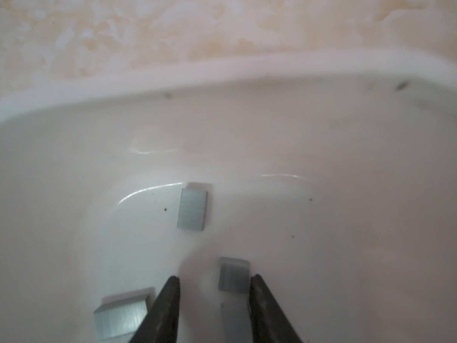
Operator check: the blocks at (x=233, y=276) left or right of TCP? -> right
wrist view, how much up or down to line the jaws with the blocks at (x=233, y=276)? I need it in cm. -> up 0.2 cm
